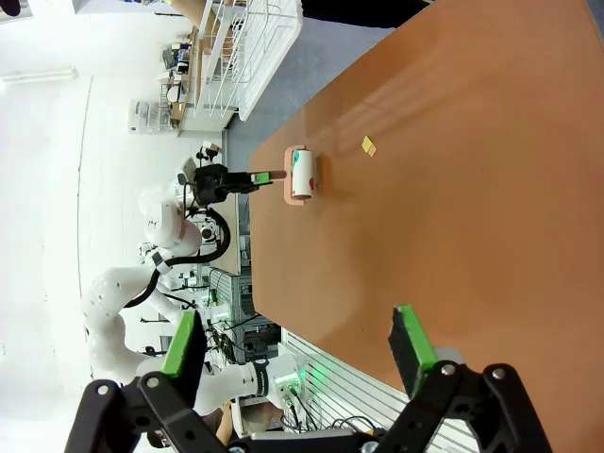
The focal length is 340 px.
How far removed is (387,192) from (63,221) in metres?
3.993

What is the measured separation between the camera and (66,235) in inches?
129.44

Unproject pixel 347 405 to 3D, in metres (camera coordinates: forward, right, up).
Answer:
(0.821, 0.119, -0.455)

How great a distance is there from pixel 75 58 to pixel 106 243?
7.728 feet

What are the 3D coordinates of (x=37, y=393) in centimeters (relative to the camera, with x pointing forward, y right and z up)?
(286.4, -317.7, -191.4)

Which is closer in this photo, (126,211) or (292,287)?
(292,287)

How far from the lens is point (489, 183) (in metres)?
0.360

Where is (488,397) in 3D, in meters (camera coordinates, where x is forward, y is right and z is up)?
(0.092, 0.061, -0.054)

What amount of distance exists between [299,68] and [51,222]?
319.4cm

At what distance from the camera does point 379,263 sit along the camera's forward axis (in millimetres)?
563

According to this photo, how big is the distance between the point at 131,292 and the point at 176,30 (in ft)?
12.159

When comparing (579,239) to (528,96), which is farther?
(528,96)

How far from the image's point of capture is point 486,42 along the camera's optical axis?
13.16 inches

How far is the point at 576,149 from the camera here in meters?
0.251

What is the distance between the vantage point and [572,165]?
258 millimetres

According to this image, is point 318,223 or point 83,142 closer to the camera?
point 318,223

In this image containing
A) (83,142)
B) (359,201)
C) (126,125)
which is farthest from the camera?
(126,125)

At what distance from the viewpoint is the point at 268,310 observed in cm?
109.5

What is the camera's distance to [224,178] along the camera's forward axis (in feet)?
2.458

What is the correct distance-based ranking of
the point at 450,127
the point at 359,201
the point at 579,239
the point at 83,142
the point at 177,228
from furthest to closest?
the point at 83,142
the point at 177,228
the point at 359,201
the point at 450,127
the point at 579,239

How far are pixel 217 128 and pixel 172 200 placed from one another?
12.558ft

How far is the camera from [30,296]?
117.94 inches

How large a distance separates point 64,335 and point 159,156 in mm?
2472
